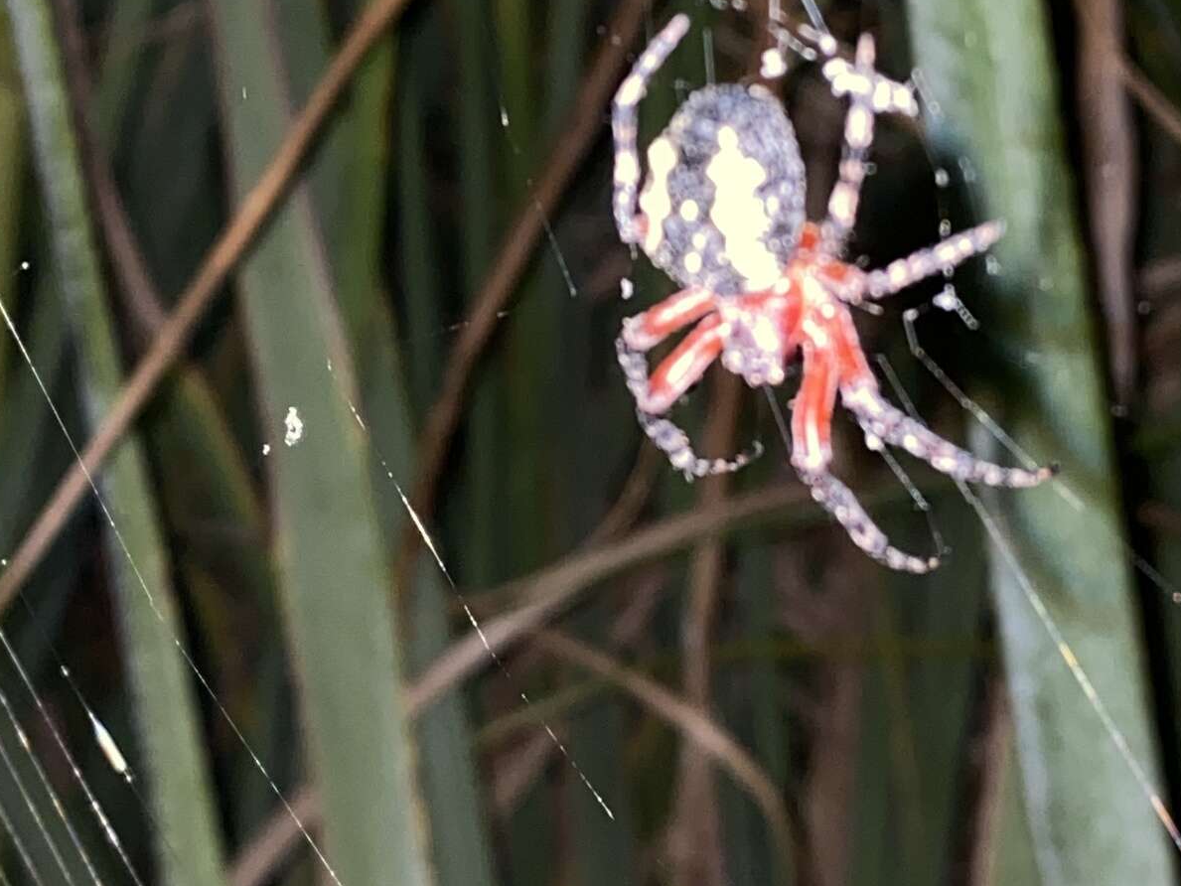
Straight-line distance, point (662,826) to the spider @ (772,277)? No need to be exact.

around 3 centimetres

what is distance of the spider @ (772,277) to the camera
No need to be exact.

around 9 centimetres

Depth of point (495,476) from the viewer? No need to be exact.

around 9 centimetres

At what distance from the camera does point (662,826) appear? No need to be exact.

around 10 centimetres

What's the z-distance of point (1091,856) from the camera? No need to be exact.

around 5 centimetres

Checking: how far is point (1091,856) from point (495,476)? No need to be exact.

around 4 centimetres

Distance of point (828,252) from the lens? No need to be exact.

around 9 centimetres

